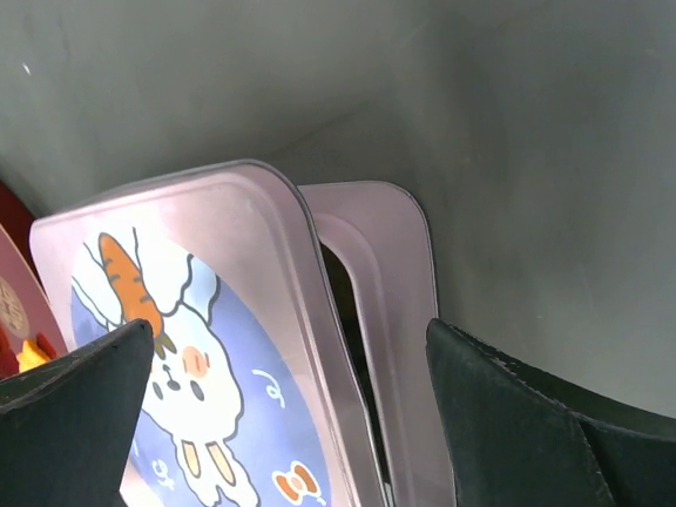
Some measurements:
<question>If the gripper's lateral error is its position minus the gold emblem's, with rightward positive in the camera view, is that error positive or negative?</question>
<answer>positive</answer>
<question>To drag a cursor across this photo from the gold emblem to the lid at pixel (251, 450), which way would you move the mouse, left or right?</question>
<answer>right</answer>
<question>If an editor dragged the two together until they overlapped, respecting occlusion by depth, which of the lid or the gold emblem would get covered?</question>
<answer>the gold emblem</answer>
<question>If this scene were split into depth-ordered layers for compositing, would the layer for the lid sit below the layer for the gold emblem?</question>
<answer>no</answer>
